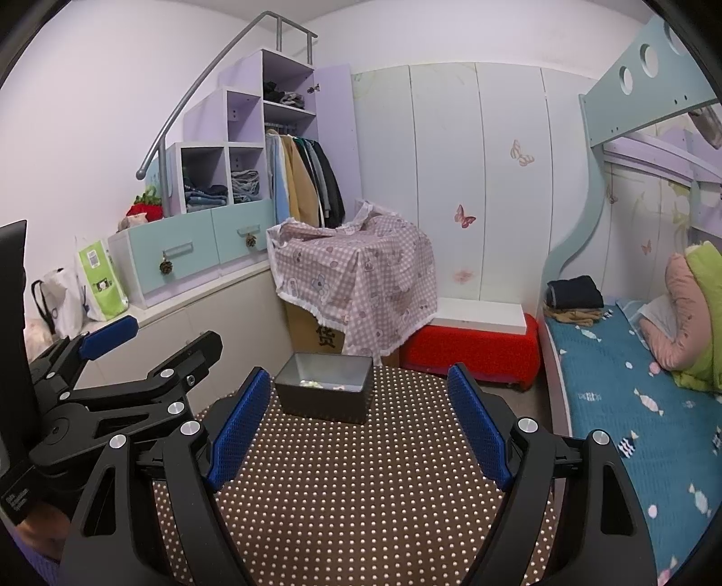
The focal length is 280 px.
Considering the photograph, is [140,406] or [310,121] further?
[310,121]

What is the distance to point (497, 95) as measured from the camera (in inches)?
42.71

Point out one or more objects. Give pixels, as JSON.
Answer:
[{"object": "jewelry", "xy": [316, 384]}]

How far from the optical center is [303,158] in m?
1.361

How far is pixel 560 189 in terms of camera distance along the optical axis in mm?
1130

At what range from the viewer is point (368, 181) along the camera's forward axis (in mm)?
1618

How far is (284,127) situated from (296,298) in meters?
1.145

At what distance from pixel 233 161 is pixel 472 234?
4.453ft

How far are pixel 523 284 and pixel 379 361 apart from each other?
1011 mm

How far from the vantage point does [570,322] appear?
1.081 metres

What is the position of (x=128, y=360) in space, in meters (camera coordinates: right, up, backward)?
(-0.715, -0.188, -0.647)

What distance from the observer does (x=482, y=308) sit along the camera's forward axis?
1.485 meters

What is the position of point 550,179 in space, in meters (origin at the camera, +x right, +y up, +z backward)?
(1.057, 0.661, -1.140)

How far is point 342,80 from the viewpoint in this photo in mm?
1348

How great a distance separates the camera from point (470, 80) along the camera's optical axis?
1108mm

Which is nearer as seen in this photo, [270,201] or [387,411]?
[387,411]

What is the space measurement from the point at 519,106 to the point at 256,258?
162.9 cm

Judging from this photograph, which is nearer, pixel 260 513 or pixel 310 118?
pixel 260 513
